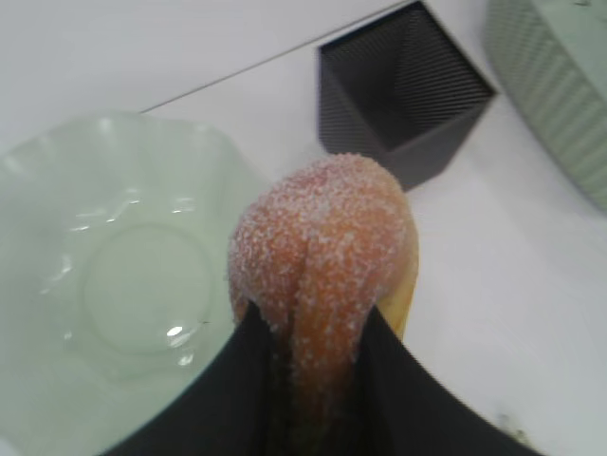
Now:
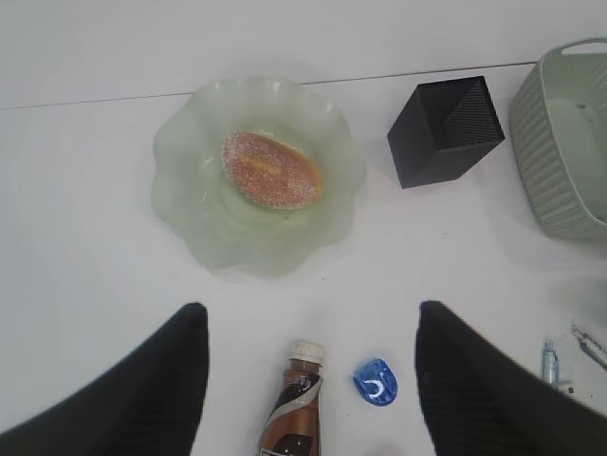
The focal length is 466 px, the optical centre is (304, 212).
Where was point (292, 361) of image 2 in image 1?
out of view
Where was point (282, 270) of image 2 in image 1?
hidden
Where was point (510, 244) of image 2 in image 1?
[559, 247]
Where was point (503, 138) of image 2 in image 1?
[494, 93]
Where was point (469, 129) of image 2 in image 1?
[436, 92]
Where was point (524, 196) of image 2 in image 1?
[553, 162]
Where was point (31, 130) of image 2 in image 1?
out of view
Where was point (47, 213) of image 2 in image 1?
out of view
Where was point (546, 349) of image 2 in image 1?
out of view
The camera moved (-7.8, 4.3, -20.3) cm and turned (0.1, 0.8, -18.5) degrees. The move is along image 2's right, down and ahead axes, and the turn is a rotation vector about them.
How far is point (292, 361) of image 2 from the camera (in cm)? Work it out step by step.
In image 1: out of view, so can't triangulate
Estimated depth ~ 44.3 cm
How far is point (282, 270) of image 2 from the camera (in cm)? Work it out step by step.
In image 1: hidden, so can't triangulate
Estimated depth ~ 47.6 cm
